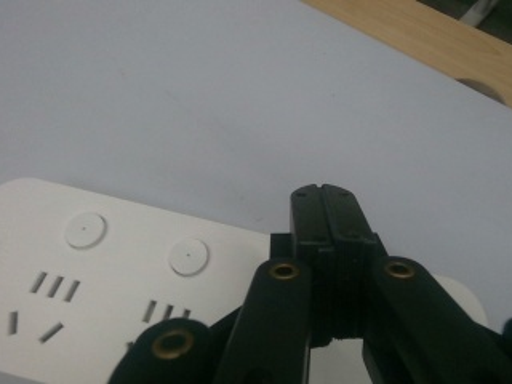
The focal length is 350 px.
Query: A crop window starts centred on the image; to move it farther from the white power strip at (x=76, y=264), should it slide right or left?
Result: Right
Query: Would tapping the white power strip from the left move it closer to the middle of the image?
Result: Yes
